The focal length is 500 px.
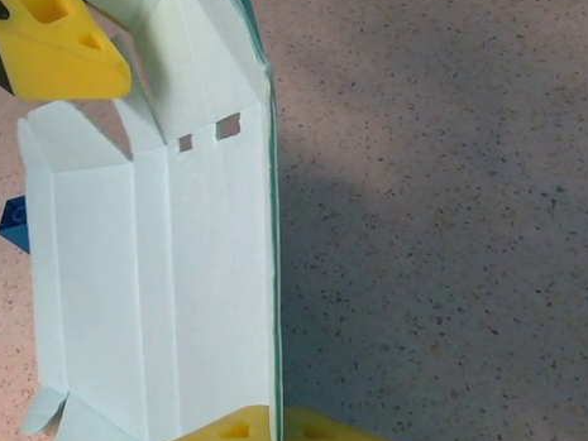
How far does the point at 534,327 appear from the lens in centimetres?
25.6

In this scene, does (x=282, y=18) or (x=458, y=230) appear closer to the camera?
(x=458, y=230)

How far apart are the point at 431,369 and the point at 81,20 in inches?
8.82

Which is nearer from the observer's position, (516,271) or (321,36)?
(516,271)

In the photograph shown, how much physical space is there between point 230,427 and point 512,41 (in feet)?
1.210

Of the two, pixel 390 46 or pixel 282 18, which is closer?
pixel 390 46

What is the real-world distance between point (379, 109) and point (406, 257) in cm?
12.5

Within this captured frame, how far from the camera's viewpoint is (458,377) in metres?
0.254

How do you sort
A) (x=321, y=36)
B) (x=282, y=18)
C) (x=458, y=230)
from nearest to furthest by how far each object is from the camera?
(x=458, y=230) → (x=321, y=36) → (x=282, y=18)

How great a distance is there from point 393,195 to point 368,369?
0.115m

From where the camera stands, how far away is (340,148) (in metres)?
0.361

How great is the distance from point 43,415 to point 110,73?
0.796ft

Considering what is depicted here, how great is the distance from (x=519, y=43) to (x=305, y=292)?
0.235 metres

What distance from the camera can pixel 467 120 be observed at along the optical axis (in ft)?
1.114

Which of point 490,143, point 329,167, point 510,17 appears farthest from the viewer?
point 510,17

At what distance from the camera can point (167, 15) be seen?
0.160 meters

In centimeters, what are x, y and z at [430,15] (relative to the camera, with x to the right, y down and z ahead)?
(10.8, -16.3, 40.7)

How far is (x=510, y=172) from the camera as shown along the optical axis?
30.9 centimetres

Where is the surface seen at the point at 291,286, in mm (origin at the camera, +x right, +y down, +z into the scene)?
(-2, 42, 312)

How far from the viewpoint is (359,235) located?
0.317 m

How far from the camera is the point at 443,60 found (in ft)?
1.234

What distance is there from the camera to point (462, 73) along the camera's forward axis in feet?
1.193

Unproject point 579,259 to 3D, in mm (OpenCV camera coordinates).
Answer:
(152, 21, 268)
